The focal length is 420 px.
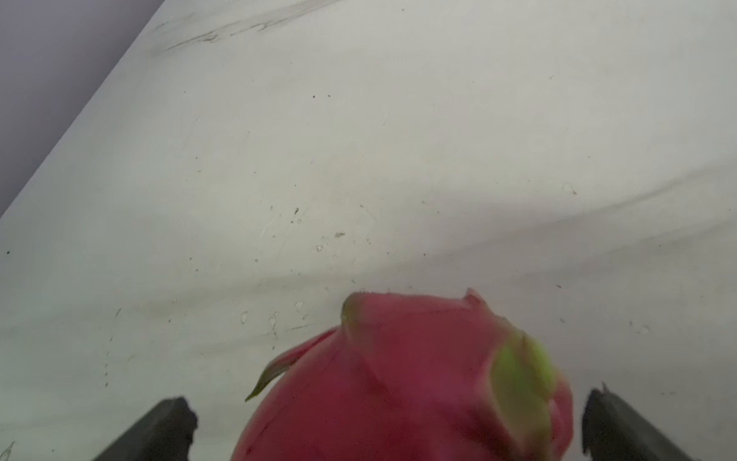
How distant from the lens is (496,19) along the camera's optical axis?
26.2 centimetres

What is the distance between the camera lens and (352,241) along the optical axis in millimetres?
231

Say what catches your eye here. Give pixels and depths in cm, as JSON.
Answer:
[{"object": "table", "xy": [504, 107], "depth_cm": 23.0}]

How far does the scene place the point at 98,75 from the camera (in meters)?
0.454

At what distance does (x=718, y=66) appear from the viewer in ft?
0.634

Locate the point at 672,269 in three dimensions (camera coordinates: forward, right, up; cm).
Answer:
(16.8, 12.3, -1.4)

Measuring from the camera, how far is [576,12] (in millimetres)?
240

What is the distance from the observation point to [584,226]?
0.616ft

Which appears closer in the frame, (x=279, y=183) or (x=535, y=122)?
(x=535, y=122)

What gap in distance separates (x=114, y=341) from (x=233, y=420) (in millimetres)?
105

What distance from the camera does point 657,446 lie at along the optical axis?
0.262ft

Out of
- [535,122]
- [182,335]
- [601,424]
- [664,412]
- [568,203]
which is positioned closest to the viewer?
[601,424]

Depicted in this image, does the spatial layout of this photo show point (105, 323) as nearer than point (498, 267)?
No

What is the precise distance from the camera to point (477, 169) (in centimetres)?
22.1

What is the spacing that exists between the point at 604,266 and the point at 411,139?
121 mm

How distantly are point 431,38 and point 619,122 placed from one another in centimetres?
13.4

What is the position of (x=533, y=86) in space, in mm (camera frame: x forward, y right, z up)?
(229, 94, 77)

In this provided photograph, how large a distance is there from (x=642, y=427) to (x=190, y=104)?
361 mm
